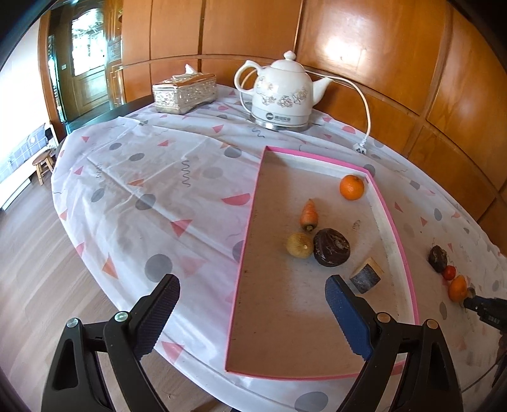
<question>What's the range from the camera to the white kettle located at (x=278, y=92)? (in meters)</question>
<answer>0.356 meters.</answer>
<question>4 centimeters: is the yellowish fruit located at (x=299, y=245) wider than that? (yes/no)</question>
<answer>No.</answer>
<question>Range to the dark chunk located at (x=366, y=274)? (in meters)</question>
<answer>0.163 meters.</answer>
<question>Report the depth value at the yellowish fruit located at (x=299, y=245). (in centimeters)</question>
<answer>18.8 centimeters.</answer>
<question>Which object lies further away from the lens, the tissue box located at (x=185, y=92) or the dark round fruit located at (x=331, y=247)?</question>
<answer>The tissue box.</answer>
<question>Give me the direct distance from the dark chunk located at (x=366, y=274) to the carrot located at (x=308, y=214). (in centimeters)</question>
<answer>9.6 centimeters.</answer>
